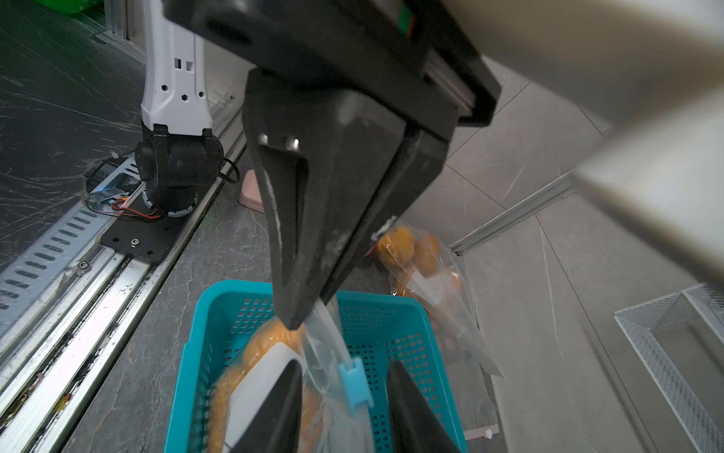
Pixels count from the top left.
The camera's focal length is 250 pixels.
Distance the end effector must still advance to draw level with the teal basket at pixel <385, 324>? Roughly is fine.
Something like 0.27m.
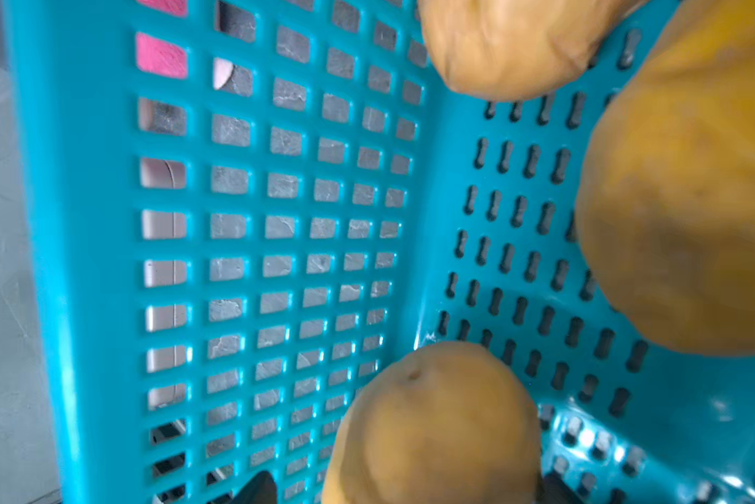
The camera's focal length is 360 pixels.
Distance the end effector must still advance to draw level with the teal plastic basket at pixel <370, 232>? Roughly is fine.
Something like 0.05m.
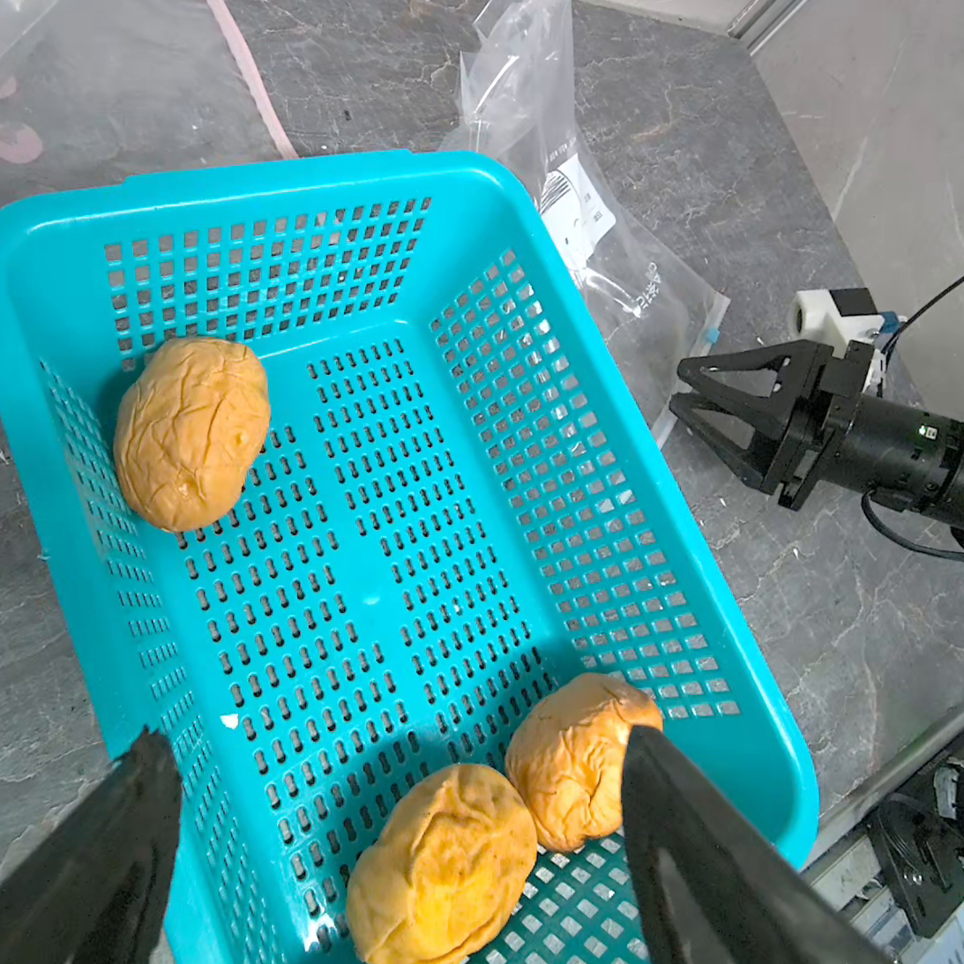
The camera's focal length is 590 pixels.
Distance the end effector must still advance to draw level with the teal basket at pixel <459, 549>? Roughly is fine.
Something like 0.23m.
